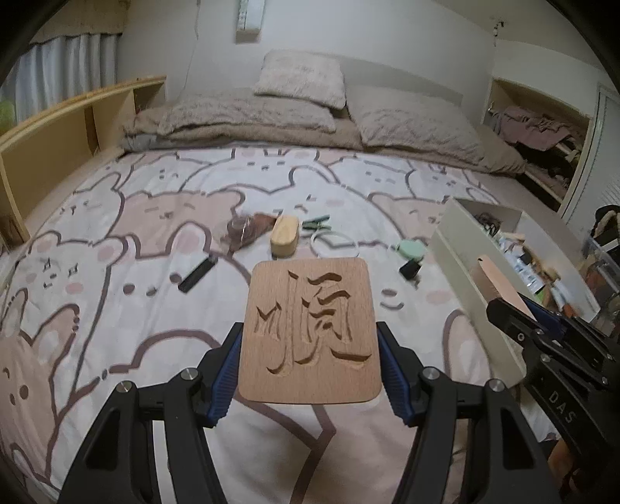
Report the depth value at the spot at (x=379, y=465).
16.0 centimetres from the camera.
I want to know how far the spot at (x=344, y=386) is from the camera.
Around 8.8 centimetres.
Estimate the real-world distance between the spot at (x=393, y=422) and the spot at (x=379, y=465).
About 4.9 centimetres, straight-line.
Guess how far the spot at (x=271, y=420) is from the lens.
The spot at (x=271, y=420) sits about 19.2 centimetres away.
